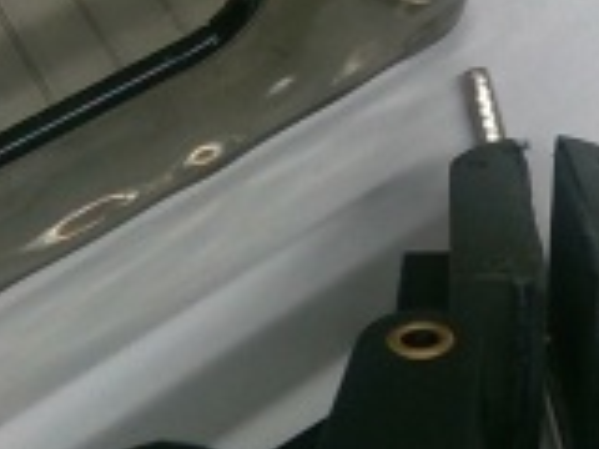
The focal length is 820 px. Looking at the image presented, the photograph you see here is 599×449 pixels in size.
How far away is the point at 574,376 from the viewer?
7.9cm

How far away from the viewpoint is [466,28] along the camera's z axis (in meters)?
0.123

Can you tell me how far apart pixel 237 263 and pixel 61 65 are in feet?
0.129

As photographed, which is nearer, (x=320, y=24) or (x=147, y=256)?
(x=320, y=24)

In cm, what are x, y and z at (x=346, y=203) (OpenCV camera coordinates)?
(0.7, -0.3, 11.6)

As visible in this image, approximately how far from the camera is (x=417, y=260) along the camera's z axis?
0.087 metres

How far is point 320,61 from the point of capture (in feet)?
0.348

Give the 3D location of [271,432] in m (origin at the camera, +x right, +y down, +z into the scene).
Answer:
(-0.003, 0.026, 0.109)

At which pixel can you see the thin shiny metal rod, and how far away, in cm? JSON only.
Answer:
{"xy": [484, 106], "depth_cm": 11.8}

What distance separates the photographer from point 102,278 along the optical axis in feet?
0.384

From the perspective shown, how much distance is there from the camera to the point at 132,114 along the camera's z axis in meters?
0.093

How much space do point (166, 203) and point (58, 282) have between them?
1.7cm

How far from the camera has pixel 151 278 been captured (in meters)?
0.117

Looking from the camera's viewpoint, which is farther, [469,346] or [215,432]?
[215,432]

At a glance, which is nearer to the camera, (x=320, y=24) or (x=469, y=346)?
(x=469, y=346)

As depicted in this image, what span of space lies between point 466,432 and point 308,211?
0.064 meters

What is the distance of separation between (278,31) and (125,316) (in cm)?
4.5

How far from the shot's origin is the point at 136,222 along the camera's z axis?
0.390 feet
